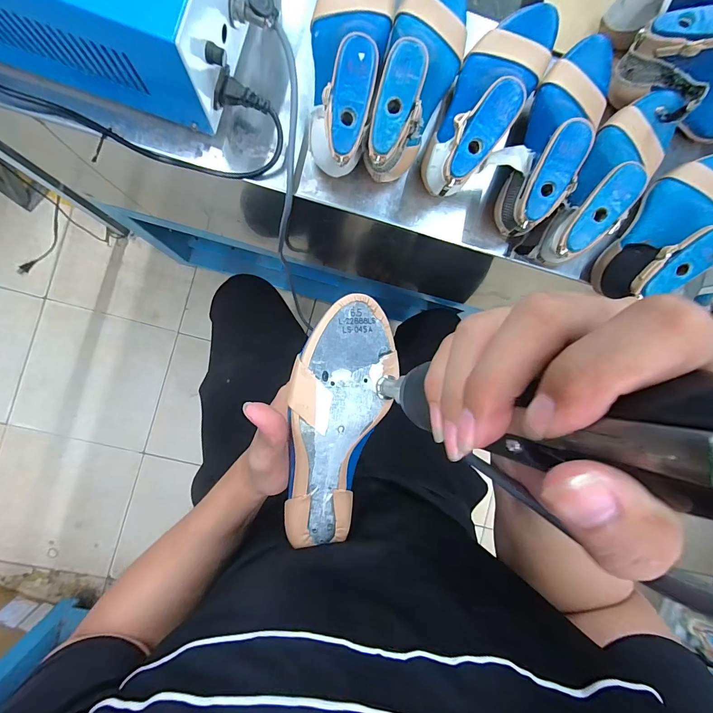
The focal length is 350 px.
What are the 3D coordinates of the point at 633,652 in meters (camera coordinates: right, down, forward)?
(0.192, 0.205, 0.240)

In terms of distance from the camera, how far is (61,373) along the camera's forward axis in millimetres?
1120

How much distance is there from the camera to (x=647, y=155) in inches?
17.06

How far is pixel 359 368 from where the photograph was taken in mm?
268

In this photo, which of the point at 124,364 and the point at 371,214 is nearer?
the point at 371,214

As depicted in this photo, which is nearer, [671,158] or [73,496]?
[671,158]

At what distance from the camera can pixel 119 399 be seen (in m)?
1.123

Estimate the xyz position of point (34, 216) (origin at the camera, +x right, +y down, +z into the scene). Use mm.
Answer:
(-1010, -439, 1085)

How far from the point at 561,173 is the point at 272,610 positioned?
459 mm

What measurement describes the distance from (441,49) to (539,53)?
12.0cm

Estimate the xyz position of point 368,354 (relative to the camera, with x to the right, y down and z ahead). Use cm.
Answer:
(0.9, -0.2, 27.2)

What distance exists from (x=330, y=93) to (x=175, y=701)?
45.7cm

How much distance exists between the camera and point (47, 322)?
1112 mm

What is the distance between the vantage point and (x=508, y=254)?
0.449 m

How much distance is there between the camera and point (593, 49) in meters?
0.421

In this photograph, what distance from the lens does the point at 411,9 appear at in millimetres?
402

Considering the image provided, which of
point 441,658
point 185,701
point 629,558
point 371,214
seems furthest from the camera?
point 371,214

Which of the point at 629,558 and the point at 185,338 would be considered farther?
the point at 185,338

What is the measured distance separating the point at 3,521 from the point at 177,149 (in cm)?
134.9

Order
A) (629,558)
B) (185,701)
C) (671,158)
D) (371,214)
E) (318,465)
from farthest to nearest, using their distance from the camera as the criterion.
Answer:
(671,158) > (371,214) > (318,465) > (185,701) > (629,558)

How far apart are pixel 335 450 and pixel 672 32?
0.585 m

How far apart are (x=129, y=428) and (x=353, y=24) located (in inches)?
47.41

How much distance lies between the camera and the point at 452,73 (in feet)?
1.361
